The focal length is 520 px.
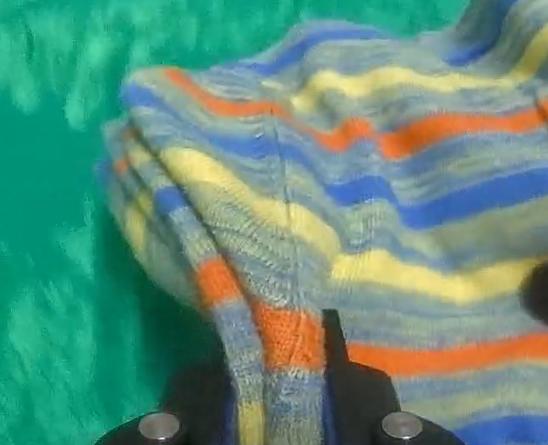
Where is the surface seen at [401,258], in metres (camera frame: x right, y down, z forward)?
(0.032, 0.009, 0.129)

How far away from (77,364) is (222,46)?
0.738 ft

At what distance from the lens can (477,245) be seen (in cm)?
12.8

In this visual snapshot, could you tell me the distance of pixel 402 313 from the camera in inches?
4.81

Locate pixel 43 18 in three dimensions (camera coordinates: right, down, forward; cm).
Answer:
(-15.1, -13.2, 30.3)

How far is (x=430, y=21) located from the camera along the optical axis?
0.44 metres

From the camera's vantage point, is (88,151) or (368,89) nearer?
(368,89)

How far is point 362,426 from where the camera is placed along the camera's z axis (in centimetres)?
7.6

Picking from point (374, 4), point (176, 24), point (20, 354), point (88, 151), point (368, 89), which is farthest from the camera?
point (374, 4)

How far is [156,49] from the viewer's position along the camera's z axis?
1.025 feet

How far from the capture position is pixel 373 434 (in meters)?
0.07

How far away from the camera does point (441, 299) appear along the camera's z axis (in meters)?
0.12

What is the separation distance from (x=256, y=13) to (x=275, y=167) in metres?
0.28

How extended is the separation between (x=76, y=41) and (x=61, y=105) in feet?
0.20

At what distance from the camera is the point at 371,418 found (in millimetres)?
77

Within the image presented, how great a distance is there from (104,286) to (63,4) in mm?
215

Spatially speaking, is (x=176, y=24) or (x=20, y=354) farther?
(x=176, y=24)

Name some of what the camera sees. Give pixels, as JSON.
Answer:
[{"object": "knitted garment", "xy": [415, 173]}]
